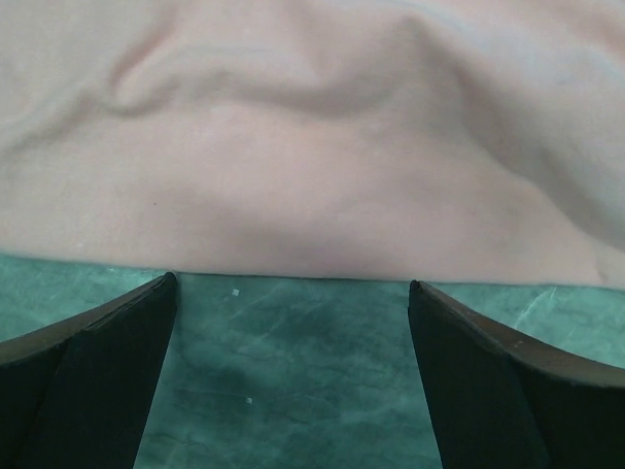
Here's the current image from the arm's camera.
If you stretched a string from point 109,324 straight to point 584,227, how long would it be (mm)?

176

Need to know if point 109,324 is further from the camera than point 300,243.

no

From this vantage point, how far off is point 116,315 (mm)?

103

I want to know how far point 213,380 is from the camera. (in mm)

156

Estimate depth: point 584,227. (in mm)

164

